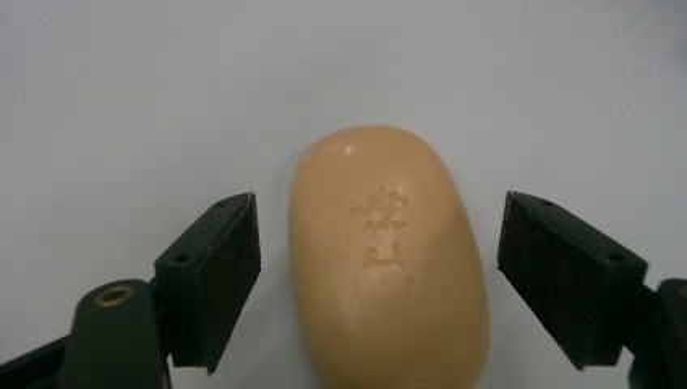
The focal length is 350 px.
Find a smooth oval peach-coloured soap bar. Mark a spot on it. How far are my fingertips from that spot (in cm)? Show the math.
Where the fingertips would meet: at (373, 218), depth ≈ 11.4 cm
Smooth oval peach-coloured soap bar: at (388, 265), depth ≈ 9.8 cm
Forward = object depth - fingertip depth = 9.8 - 11.4 = -1.6 cm
Right of the fingertips ≈ 0.3 cm
Down from the fingertips ≈ 1.2 cm
Distance = sqrt(forward^2 + right^2 + down^2) = sqrt((-1.6)^2 + 0.3^2 + 1.2^2) = 2.0 cm
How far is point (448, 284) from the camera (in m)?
0.10
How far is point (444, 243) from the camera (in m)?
0.10
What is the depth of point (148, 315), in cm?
5.9
